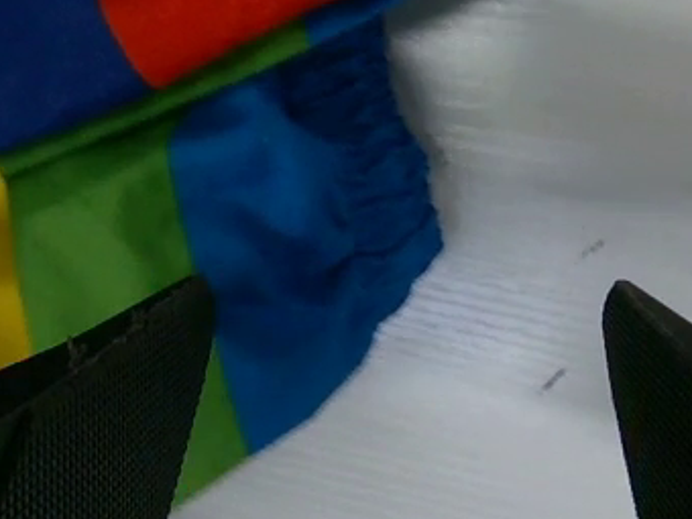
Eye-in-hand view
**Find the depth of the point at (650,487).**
The camera is 0.116 meters from the point at (650,487).

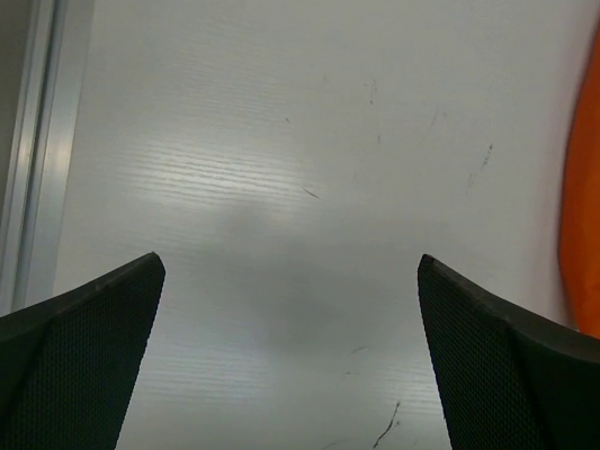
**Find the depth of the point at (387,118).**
The camera is 0.341 meters from the point at (387,118).

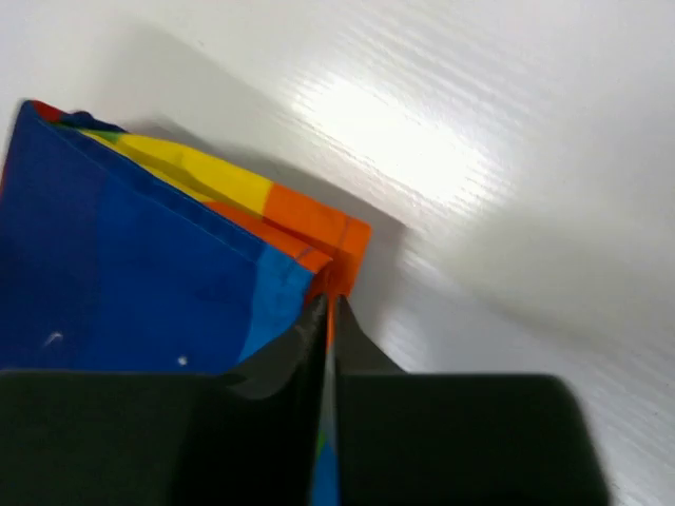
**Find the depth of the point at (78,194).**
The camera is 0.174 meters from the point at (78,194).

